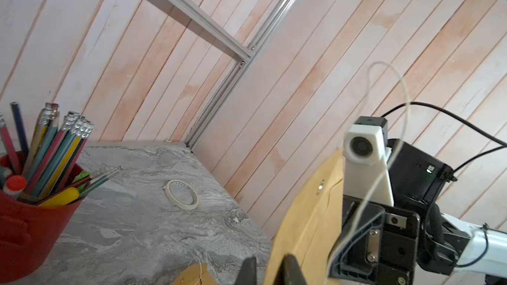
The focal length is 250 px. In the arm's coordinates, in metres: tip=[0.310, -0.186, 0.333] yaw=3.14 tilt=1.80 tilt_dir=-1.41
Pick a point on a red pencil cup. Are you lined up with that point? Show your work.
Red pencil cup: at (10, 233)
Where the gripper would land if lowered straight down: (270, 265)
Error right in the picture ≈ -0.178 m
Error up in the picture ≈ 0.158 m
Picture right, in the arm's axes = (cos(yaw), sin(yaw)) = (cos(3.14), sin(3.14)) = (-1.000, 0.002)
Picture up, in the arm's axes = (-sin(yaw), cos(yaw)) = (-0.002, -1.000)
Move = error right * picture right + error up * picture up = -0.178 * (-1.000, 0.002) + 0.158 * (-0.002, -1.000) = (0.178, -0.158) m
Goal = tip + move = (0.310, -0.186) + (0.178, -0.158) = (0.488, -0.344) m
Length of the move = sqrt(0.178^2 + (-0.158)^2) = 0.238 m
Lined up (within 0.02 m)? 0.238 >= 0.02, so no
